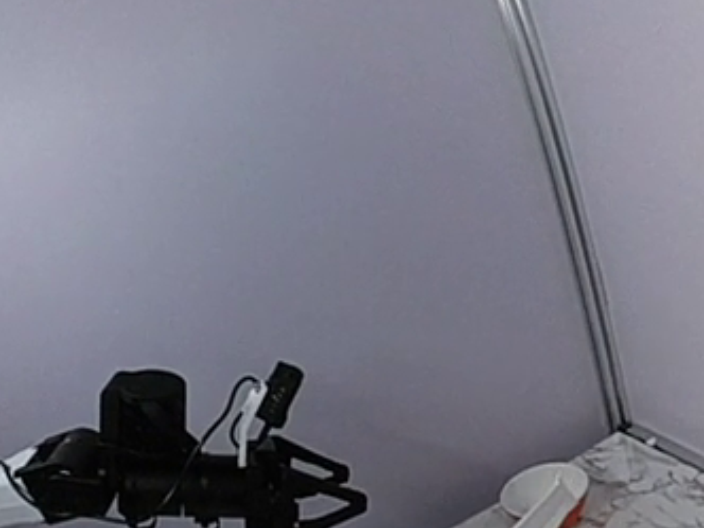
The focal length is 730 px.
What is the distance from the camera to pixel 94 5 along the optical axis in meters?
0.808

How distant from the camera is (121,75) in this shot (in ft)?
2.725

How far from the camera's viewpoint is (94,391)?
85.7cm

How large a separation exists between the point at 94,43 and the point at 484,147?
53.1 centimetres

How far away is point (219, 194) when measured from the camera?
0.885 metres

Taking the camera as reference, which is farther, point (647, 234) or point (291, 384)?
point (647, 234)

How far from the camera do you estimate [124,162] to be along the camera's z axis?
2.763ft

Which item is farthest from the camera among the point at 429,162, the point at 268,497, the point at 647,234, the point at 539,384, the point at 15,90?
the point at 539,384

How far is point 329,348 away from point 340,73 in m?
0.355

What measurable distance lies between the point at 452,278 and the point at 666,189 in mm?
315

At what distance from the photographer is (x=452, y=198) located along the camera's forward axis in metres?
0.984

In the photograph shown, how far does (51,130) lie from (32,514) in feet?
1.460

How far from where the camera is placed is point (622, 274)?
98.0cm

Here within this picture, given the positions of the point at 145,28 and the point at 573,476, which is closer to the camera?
the point at 145,28

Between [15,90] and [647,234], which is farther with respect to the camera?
[647,234]

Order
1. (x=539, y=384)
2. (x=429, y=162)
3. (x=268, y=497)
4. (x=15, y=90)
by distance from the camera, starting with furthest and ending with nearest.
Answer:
1. (x=539, y=384)
2. (x=429, y=162)
3. (x=15, y=90)
4. (x=268, y=497)

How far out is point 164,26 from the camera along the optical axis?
2.753ft

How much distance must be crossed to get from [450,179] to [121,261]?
0.442 m

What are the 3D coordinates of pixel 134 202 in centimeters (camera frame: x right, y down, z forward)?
(-26.1, -7.4, 85.2)

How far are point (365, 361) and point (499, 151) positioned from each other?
1.126 ft

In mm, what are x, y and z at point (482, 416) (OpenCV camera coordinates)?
(189, 221, 1035)

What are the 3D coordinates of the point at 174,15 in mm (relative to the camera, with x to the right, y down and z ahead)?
(-217, -302, 842)

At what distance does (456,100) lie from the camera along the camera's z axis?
971 mm
